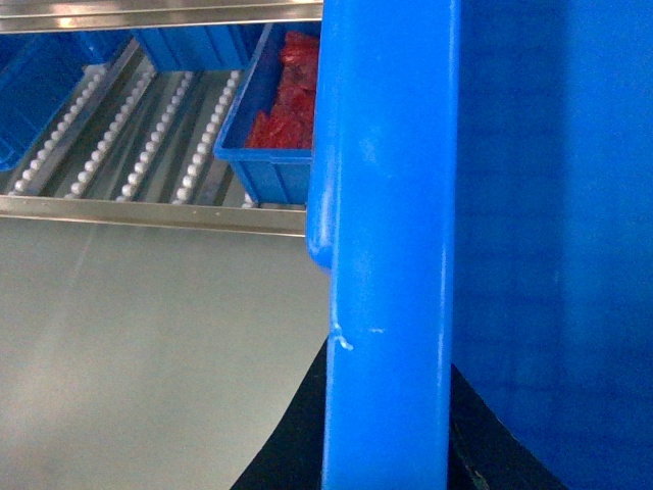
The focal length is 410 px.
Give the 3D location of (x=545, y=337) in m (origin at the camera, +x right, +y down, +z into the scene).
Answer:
(0.101, 0.041, 0.198)

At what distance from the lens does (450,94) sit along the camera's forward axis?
63 mm

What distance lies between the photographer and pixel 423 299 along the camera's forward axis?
0.199 feet

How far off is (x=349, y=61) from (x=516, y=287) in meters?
0.169

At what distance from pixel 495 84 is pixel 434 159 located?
19.1cm

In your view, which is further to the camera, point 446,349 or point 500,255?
point 500,255

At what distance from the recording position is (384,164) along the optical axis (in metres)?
0.062

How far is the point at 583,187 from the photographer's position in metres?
0.209

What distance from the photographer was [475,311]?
20.4 centimetres

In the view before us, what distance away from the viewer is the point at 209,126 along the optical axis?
1.070 m

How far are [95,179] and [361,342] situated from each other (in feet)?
3.843

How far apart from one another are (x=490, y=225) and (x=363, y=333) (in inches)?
6.60

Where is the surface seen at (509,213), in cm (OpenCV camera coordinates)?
(8.8, -2.0, 20.9)

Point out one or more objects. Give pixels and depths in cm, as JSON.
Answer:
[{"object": "blue bin", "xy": [266, 164], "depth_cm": 78.3}]

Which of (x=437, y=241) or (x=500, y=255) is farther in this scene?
(x=500, y=255)

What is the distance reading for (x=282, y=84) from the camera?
958 mm

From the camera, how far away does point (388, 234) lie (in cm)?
6.2

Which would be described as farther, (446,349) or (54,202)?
(54,202)
